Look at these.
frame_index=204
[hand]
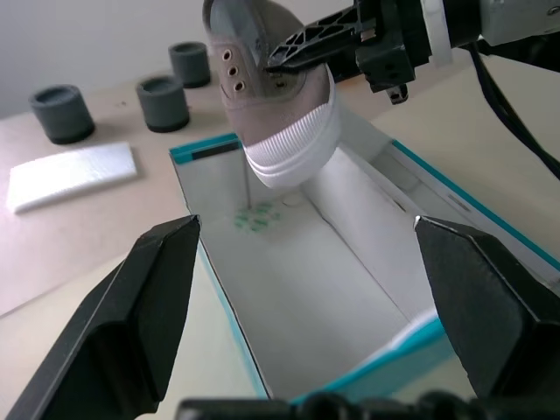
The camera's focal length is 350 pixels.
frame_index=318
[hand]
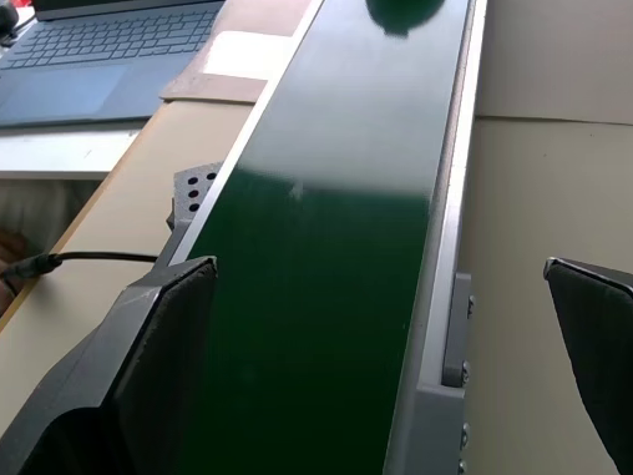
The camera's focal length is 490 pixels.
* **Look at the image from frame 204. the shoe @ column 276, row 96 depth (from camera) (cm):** 22
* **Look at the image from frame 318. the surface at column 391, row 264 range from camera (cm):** 15
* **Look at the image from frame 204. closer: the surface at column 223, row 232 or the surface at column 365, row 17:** surface at column 365, row 17
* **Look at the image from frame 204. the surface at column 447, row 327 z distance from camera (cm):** 9
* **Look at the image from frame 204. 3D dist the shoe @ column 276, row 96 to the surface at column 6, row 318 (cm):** 27
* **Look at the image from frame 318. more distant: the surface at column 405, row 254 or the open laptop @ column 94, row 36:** open laptop @ column 94, row 36
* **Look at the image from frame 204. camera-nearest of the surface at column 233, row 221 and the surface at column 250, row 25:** surface at column 250, row 25
